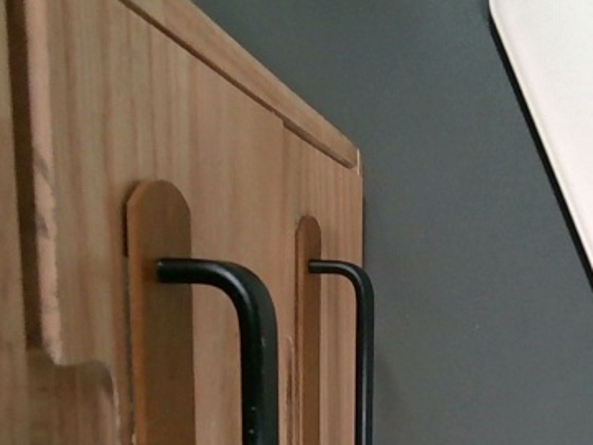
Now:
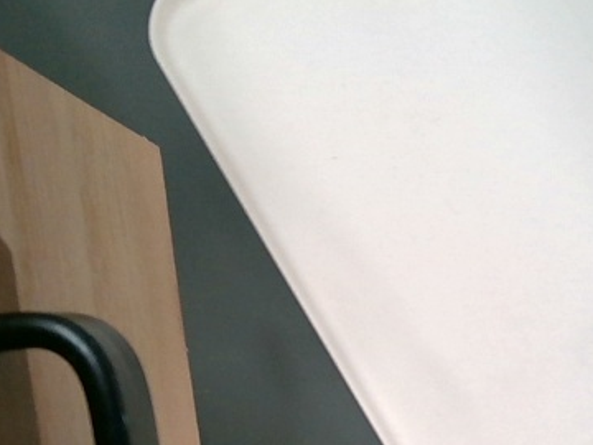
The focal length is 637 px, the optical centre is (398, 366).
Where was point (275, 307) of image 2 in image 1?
[560, 259]
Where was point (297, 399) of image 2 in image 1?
[564, 346]
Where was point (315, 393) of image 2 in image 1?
[582, 343]
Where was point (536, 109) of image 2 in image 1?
out of view
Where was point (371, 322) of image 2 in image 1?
out of view
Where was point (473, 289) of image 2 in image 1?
out of view
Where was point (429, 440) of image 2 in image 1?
out of view
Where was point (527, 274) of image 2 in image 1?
out of view
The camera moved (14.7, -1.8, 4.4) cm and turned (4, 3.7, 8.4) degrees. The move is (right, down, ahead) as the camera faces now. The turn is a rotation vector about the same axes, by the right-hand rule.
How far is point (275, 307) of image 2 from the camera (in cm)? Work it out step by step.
Match in image 1: (560, 259)
Lens distortion: small
Corrected for the turn = (560, 259) rotated by (-4, -3.7, -8.4) degrees = (502, 286)
Disparity in x = 502 - 275 = 227 px
Pixels from centre = 502 - 398 = 104 px
Depth = (focal length * move right - pixels from centre * move ahead) / disparity = (637 * 14.7 - 104 * 4.4) / 227 = (9363.9 - 457.6) / 227 = 8906.3 / 227 = 39.2 cm
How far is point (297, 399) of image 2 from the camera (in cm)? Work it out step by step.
Match in image 1: (564, 346)
Lens distortion: small
Corrected for the turn = (564, 346) rotated by (-4, -3.7, -8.4) degrees = (519, 370)
Disparity in x = 519 - 297 = 222 px
Pixels from centre = 519 - 398 = 121 px
Depth = (focal length * move right - pixels from centre * move ahead) / disparity = (637 * 14.7 - 121 * 4.4) / 222 = (9363.9 - 532.4) / 222 = 8831.5 / 222 = 39.8 cm
